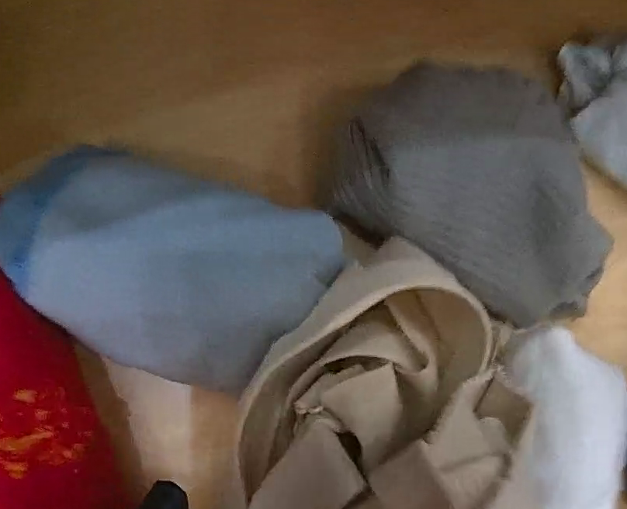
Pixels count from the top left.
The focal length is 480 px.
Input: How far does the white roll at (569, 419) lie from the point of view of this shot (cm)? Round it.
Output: Approx. 10cm.
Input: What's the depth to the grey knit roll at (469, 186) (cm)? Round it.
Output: Approx. 12cm.
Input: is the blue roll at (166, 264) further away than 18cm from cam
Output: No.
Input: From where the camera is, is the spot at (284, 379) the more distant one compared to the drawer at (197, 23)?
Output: No.
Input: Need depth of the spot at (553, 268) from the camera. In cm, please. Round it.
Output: Approx. 13cm.
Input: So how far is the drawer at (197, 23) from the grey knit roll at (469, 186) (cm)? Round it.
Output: Approx. 12cm.
